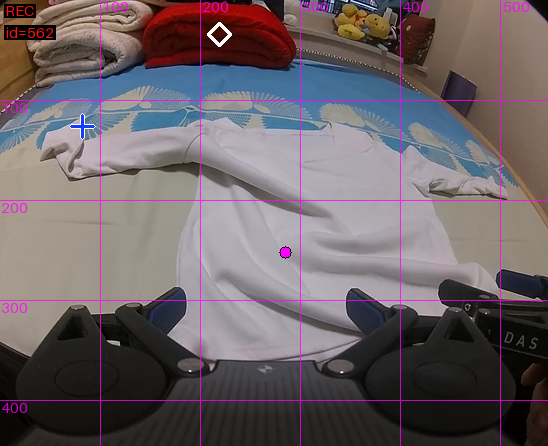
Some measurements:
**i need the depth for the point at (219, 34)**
about 724 mm

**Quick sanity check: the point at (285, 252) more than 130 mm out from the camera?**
yep

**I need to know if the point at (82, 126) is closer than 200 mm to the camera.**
nope

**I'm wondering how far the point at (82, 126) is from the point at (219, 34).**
about 601 mm

